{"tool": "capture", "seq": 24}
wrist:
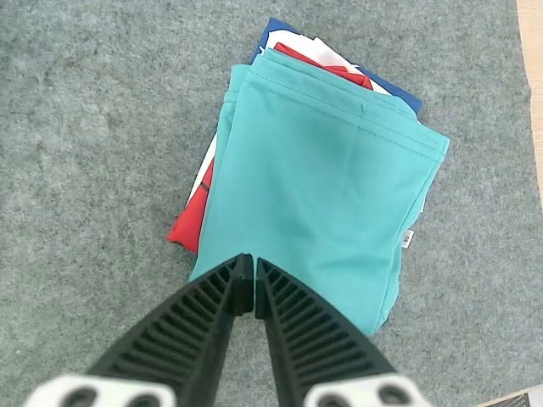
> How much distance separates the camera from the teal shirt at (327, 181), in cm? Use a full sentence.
The camera is separated from the teal shirt at (327, 181) by 26.1 centimetres.
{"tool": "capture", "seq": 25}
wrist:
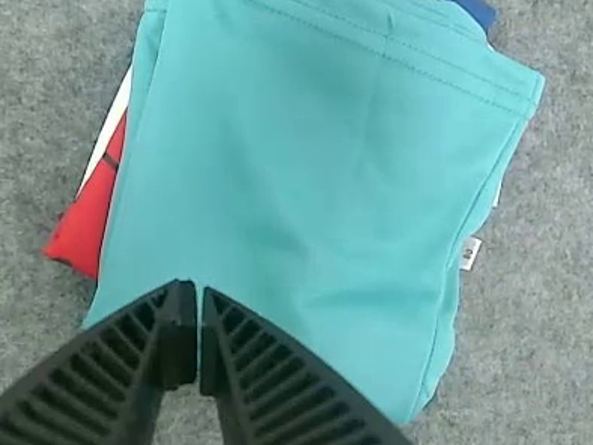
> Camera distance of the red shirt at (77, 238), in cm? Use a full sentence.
From the viewpoint of this photo, the red shirt at (77, 238) is 26.9 centimetres away.
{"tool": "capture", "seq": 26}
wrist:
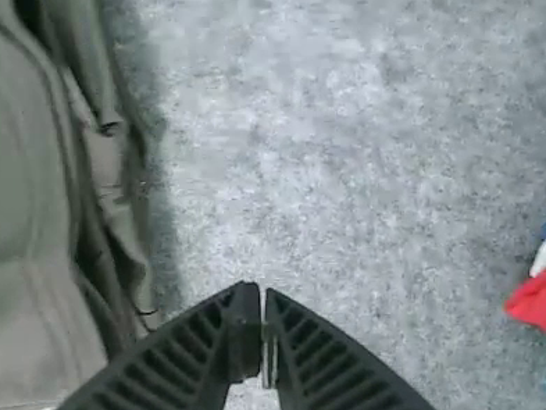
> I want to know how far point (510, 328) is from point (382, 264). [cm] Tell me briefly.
Straight-line distance, point (510, 328) to point (382, 264): 5.5 centimetres.
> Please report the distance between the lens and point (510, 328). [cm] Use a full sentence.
Measured from the camera, point (510, 328) is 23.4 centimetres away.
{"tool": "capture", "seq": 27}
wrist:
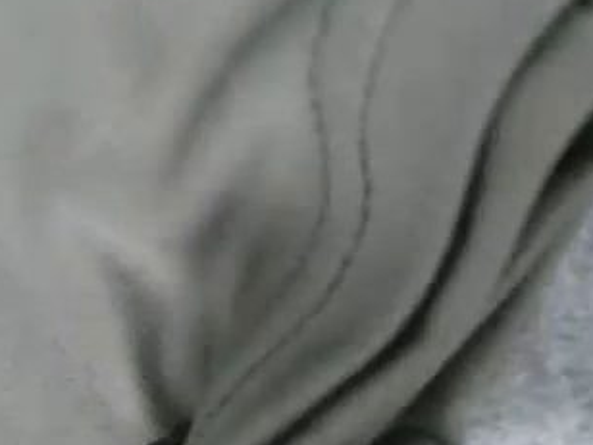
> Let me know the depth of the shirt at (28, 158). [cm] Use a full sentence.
The shirt at (28, 158) appears at a camera distance of 11.0 centimetres.
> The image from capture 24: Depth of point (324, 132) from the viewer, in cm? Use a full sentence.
Point (324, 132) appears at a camera distance of 25.7 centimetres.
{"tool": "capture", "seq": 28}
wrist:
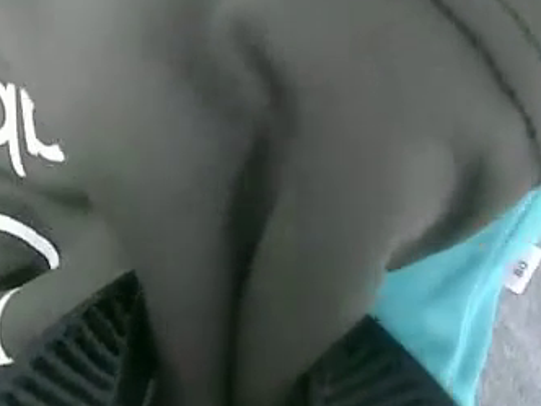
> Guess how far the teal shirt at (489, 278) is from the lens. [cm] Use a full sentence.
The teal shirt at (489, 278) appears at a camera distance of 18.6 centimetres.
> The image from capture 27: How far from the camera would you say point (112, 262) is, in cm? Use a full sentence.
Point (112, 262) sits 11.3 centimetres from the camera.
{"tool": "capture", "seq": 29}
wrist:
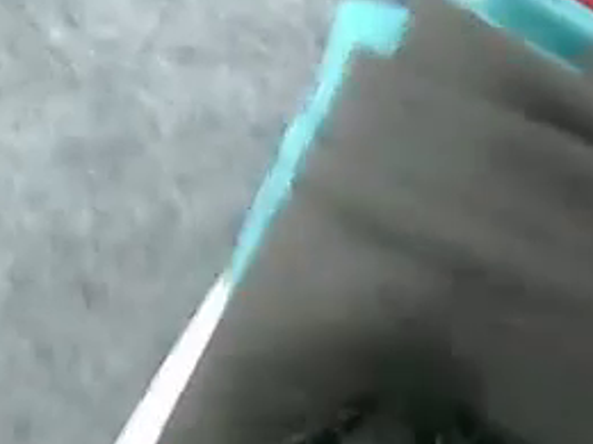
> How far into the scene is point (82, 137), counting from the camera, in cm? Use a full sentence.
Relative to the camera, point (82, 137) sits at a depth of 19.0 centimetres.
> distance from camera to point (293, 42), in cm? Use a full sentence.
The depth at point (293, 42) is 19.8 centimetres.
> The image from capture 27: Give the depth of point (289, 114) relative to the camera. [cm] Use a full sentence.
Point (289, 114) has a depth from the camera of 10.7 centimetres.
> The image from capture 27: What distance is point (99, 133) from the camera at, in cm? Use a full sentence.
Looking through the camera, point (99, 133) is about 10.8 centimetres away.
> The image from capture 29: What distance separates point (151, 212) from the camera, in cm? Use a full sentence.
The depth of point (151, 212) is 19.1 centimetres.
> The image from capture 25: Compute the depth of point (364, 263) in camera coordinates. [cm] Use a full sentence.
The distance between the lens and point (364, 263) is 26.8 centimetres.
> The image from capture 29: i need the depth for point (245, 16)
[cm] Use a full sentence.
From where the picture was taken, point (245, 16) is about 19.6 centimetres away.
